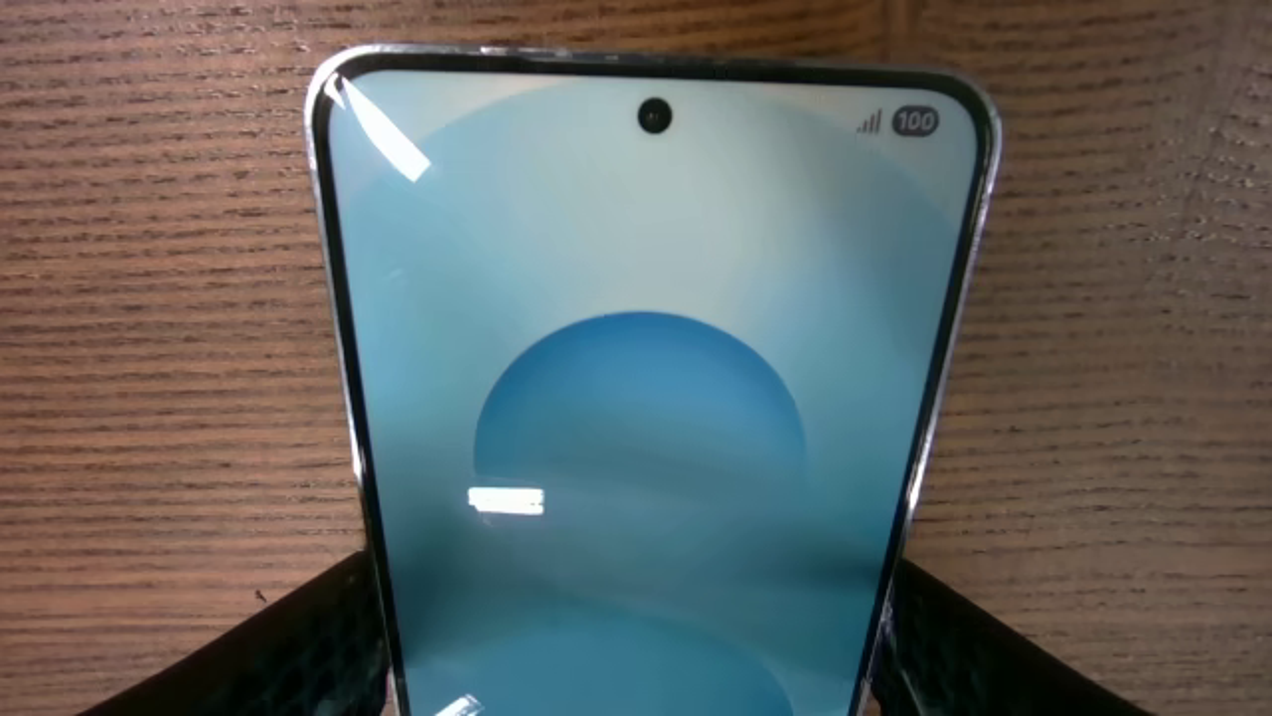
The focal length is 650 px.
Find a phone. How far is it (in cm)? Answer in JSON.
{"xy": [650, 239], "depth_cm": 7.0}
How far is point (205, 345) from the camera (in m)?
0.083
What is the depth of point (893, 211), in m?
0.069
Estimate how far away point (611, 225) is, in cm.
6.9
